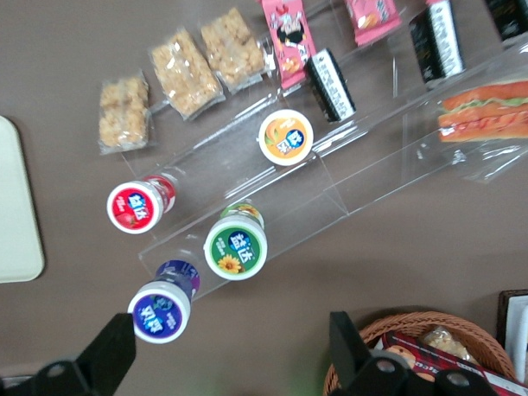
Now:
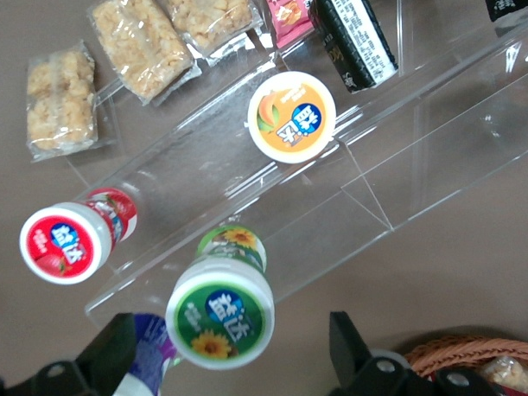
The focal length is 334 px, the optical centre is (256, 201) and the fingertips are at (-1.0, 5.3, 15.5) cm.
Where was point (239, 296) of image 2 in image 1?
[248, 235]
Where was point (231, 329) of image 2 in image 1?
[241, 255]
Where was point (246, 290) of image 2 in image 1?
[252, 232]
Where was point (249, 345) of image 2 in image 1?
[251, 266]
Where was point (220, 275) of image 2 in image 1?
[238, 222]
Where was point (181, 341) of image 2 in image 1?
[212, 261]
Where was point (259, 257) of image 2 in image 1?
[260, 222]
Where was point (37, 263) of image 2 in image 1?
[116, 218]
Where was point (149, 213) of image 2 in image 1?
[183, 196]
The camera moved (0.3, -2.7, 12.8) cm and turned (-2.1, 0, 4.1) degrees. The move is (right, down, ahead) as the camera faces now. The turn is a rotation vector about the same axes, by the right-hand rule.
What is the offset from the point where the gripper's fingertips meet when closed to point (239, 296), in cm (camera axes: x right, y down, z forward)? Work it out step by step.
Match in image 1: (248, 235)
Lens distortion: small
Corrected for the turn = (248, 235) rotated by (2.1, 0, -4.1) degrees = (250, 223)
Shift in y = 223 - 296 = -73 px
Pixels from centre = 223 - 201 = 22 px
Depth = (focal length * move down - pixels from centre * move ahead) / shift = (334 * (-2.7) - 22 * 12.8) / (-73) = (-901.8 - 281.6) / (-73) = -1183.4 / (-73) = 16.2 cm
Right of the camera = (x - centre x) * depth / focal length = (239 - 256) * 16.2 / 334 = -0.8 cm
Down from the camera = (y - centre y) * depth / focal length = (296 - 201) * 16.2 / 334 = 4.6 cm
From the fingertips = (right, down, depth) - fingertips = (-0.8, 4.6, 16.2) - (-1.0, 5.3, 15.5) = (0.2, -0.7, 0.7) cm
Would the fingertips close on that exact spot? maybe
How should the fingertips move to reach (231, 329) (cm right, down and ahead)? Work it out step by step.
Match in image 1: (241, 255)
Lens distortion: small
Corrected for the turn = (241, 255) rotated by (2.1, 0, -4.1) degrees = (245, 243)
Shift in y = 243 - 329 = -86 px
Pixels from centre = 243 - 201 = 42 px
Depth = (focal length * move down - pixels from centre * move ahead) / shift = (334 * (-2.7) - 42 * 12.8) / (-86) = (-901.8 - 537.6) / (-86) = -1439.4 / (-86) = 16.7 cm
Right of the camera = (x - centre x) * depth / focal length = (231 - 256) * 16.7 / 334 = -1.2 cm
Down from the camera = (y - centre y) * depth / focal length = (329 - 201) * 16.7 / 334 = 6.4 cm
From the fingertips = (right, down, depth) - fingertips = (-1.2, 6.4, 16.7) - (-1.0, 5.3, 15.5) = (-0.2, 1.1, 1.2) cm
Would the fingertips close on that exact spot? maybe
